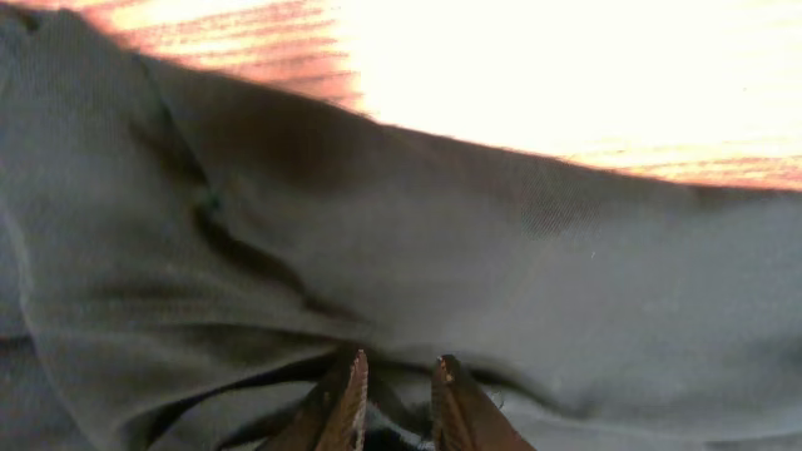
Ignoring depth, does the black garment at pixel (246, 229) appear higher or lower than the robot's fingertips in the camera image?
Higher.
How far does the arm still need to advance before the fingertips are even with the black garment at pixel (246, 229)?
7.5cm.
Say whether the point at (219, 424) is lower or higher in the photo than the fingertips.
Lower.
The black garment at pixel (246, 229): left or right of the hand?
Left.
